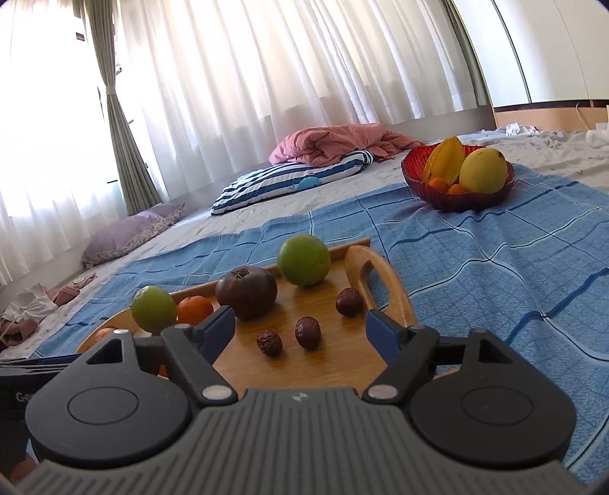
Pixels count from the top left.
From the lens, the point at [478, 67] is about one hundred twenty-four centimetres away.
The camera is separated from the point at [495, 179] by thirty-six centimetres.
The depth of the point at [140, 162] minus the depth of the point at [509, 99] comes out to fifty-one centimetres.
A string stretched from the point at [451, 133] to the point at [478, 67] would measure forty-nine centimetres.
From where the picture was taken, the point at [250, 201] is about one hundred seventeen centimetres away.
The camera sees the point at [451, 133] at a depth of one hundred fifty centimetres.
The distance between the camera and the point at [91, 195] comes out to one hundred twenty-eight centimetres.
